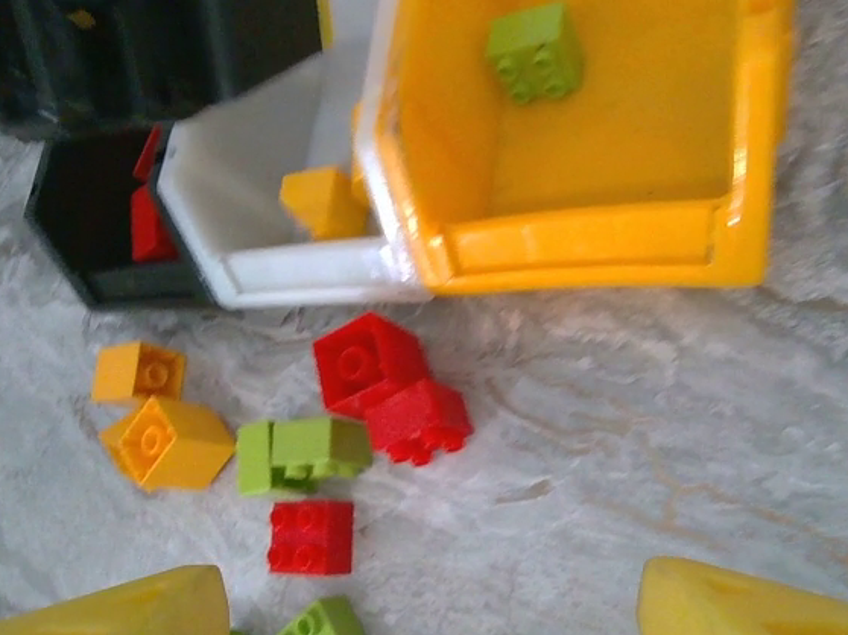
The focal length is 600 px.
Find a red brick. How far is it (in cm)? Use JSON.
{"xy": [312, 537], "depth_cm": 25.4}
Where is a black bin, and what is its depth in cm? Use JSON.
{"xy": [90, 190], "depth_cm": 35.2}
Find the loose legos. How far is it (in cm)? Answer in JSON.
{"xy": [318, 451], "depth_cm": 24.7}
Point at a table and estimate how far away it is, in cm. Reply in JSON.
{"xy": [667, 456], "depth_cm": 20.9}
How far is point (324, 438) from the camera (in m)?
0.247
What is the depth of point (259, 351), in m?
0.323
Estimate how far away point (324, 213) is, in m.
0.275
